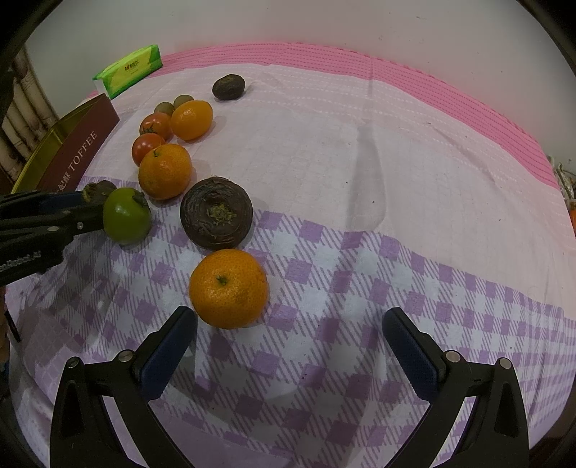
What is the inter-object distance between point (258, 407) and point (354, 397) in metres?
0.049

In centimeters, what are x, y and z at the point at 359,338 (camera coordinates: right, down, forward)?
(3.6, 4.8, 10.2)

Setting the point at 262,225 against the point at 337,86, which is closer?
the point at 262,225

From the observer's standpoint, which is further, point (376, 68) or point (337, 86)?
point (376, 68)

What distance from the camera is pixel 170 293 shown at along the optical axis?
114 mm

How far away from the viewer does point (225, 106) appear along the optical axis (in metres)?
0.189

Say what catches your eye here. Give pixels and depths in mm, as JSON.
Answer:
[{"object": "small orange", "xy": [229, 288], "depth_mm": 89}]

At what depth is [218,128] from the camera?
0.173 metres

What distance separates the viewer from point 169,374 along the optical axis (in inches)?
2.78

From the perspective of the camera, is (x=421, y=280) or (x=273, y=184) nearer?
(x=421, y=280)

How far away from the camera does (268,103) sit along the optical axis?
18.9cm

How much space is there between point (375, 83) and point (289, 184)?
217mm

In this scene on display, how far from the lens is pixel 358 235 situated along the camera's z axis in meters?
0.125

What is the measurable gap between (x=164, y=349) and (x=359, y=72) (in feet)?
1.194

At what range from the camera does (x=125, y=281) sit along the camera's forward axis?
0.379ft

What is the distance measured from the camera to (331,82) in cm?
21.3

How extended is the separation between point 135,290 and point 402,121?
0.273m

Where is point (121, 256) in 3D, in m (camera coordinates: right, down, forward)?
(-0.118, 0.008, 0.123)
